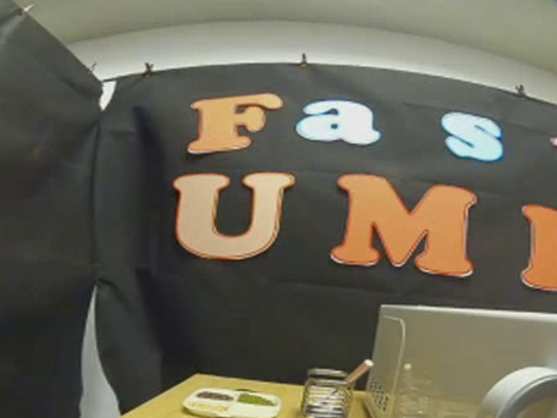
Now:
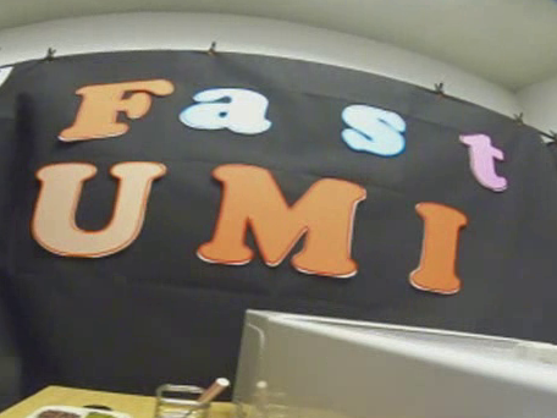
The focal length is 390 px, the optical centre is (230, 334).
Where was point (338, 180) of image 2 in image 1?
[450, 186]
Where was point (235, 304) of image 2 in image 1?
[370, 300]
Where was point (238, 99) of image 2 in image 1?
[345, 111]
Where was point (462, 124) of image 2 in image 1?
[550, 126]
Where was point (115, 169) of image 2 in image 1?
[247, 179]
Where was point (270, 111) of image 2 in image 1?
[376, 122]
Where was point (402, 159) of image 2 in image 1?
[503, 164]
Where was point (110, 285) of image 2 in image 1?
[253, 284]
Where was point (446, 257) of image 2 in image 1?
[553, 256]
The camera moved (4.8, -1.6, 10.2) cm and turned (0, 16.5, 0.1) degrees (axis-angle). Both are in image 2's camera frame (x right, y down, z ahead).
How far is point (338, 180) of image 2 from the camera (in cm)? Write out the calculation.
Same point in image 1: (450, 186)
Lens distortion: too large to triangulate
Depth: about 84.0 cm
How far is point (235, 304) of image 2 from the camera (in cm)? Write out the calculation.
Same point in image 1: (370, 300)
Lens distortion: too large to triangulate
Depth: about 88.1 cm
